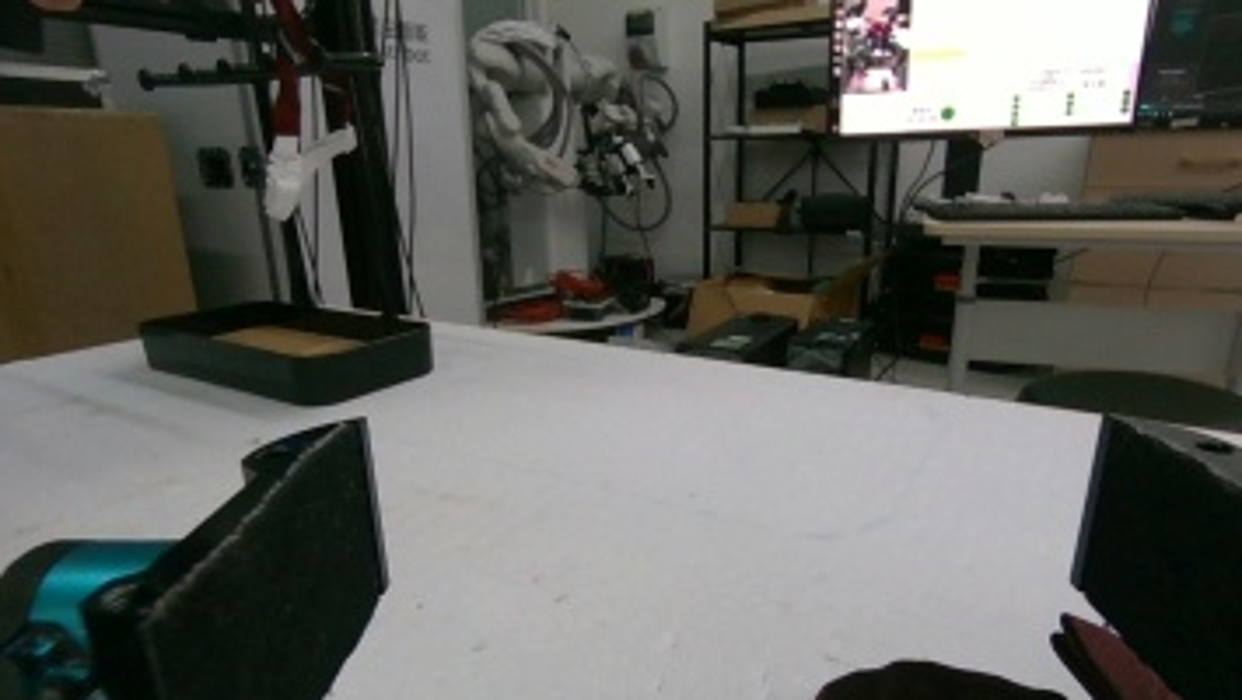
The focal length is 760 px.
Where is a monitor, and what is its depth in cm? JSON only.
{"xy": [988, 61], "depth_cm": 153.6}
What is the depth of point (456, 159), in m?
2.448
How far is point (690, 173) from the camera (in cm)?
344.2
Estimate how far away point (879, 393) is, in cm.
43.7
